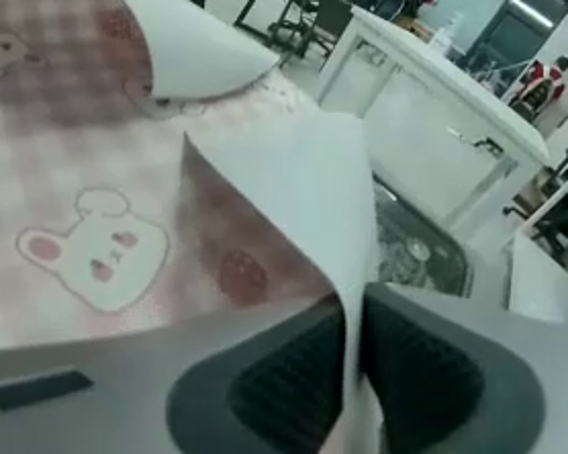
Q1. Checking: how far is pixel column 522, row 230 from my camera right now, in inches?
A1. 62.5 inches

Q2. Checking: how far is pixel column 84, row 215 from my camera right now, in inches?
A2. 8.0 inches

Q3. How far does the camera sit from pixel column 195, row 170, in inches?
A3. 10.6 inches

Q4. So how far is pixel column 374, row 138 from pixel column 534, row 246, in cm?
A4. 131.3 centimeters

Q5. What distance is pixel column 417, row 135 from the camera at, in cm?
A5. 248.3 centimeters

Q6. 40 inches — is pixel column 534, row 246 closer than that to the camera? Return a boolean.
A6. False

